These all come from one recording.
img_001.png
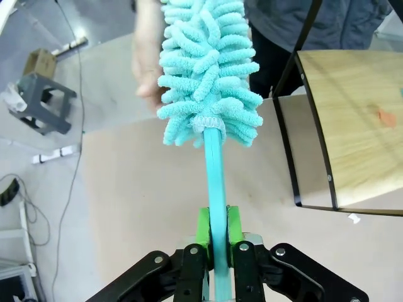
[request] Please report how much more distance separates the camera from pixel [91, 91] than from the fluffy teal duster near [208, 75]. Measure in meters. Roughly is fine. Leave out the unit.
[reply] 1.41
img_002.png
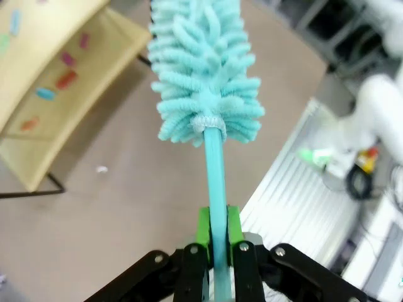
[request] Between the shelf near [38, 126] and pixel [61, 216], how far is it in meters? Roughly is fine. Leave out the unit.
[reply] 0.26
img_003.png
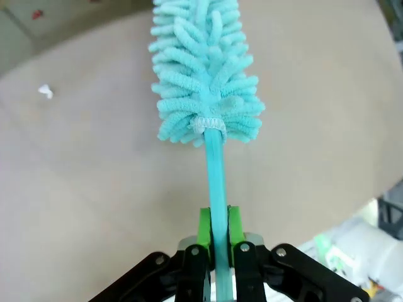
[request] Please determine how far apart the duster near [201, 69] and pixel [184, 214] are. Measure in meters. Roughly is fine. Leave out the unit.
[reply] 0.22
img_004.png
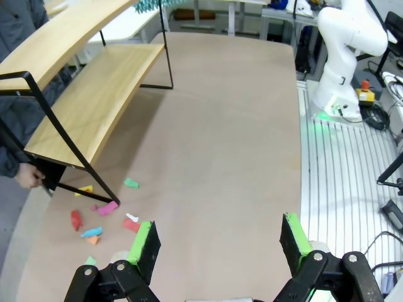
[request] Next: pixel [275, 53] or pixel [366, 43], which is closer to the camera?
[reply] pixel [366, 43]
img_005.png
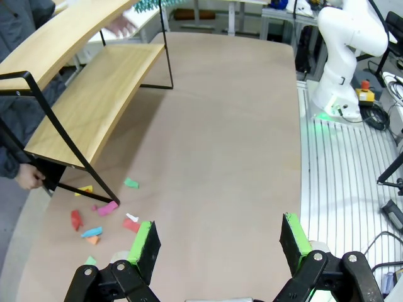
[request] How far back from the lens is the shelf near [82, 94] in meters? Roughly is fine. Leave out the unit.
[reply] 0.47
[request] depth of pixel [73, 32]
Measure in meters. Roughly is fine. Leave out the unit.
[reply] 0.28
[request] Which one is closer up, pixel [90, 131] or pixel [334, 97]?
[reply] pixel [90, 131]
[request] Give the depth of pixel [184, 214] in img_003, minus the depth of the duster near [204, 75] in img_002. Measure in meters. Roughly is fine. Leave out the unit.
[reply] 0.18
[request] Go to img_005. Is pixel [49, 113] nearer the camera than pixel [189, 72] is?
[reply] yes
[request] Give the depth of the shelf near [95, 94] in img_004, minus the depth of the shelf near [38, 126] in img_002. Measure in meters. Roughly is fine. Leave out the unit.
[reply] 0.10
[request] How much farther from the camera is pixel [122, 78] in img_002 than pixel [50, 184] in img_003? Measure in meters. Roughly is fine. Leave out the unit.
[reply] 0.29
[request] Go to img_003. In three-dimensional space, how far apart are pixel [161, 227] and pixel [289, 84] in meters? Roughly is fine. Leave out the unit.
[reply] 0.28
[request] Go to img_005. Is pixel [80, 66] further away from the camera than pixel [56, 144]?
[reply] yes
